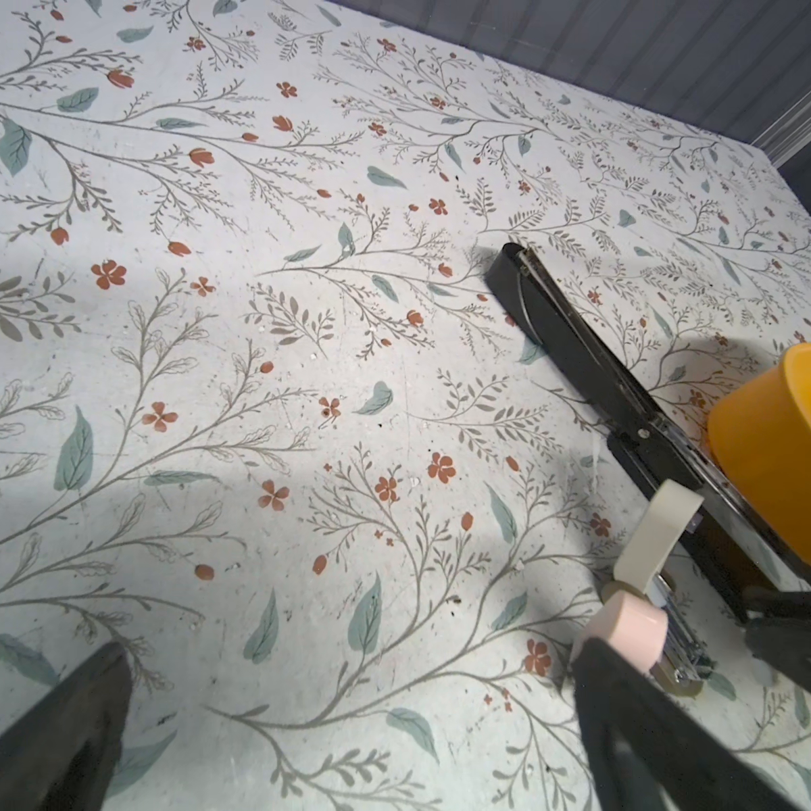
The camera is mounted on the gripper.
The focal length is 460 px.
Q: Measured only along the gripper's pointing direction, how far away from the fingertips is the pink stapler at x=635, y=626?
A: 5.2 centimeters.
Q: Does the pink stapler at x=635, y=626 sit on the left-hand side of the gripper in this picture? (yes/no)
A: No.
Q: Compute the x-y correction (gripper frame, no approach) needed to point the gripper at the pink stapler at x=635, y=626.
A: 10.5 centimeters right; 5.4 centimeters down.
